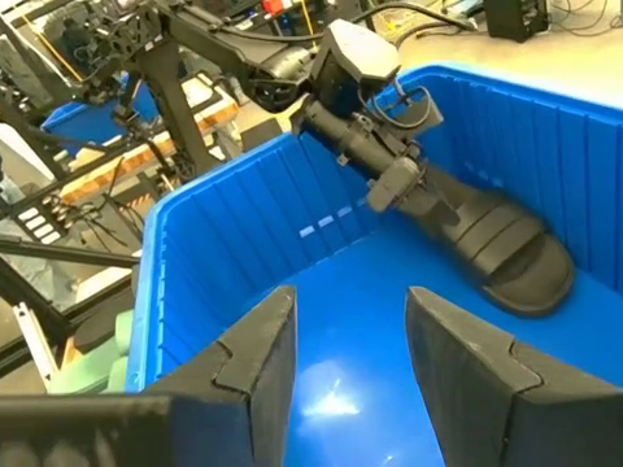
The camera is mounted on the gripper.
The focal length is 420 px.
In this picture, how far from the camera is the spot at <299, 138>?
Answer: 21.6 inches
Can you measure the spot at <151, 400> to the spot at <278, 108>?
Answer: 17.8 inches
Which lies at a shorter distance from the camera: the spot at <283, 302> or the spot at <151, 400>?
Answer: The spot at <151, 400>
